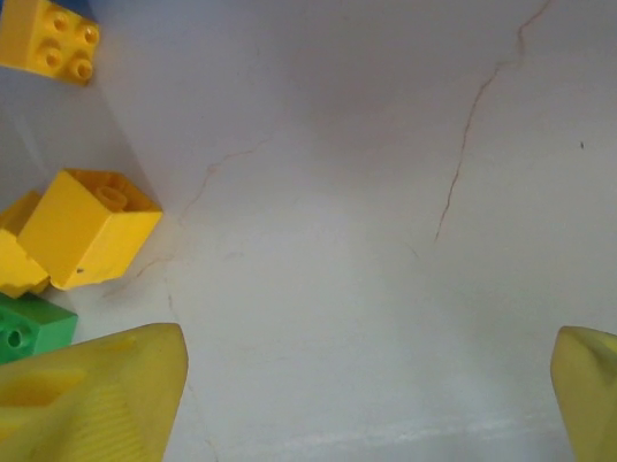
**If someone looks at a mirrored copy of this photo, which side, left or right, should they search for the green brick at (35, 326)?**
right

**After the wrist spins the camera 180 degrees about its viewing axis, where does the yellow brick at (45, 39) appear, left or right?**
right

